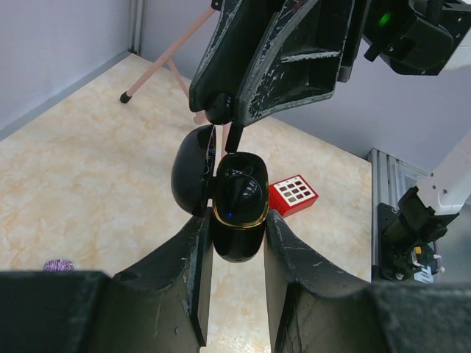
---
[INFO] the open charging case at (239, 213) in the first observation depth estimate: 12.0 centimetres
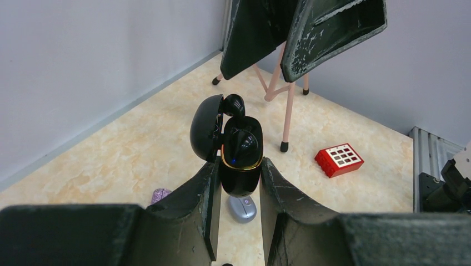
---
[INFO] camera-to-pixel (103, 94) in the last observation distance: 55.9 centimetres
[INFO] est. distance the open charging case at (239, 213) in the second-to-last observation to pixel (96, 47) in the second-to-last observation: 78.2 centimetres
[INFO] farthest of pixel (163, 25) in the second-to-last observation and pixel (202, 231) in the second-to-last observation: Pixel (163, 25) in the second-to-last observation
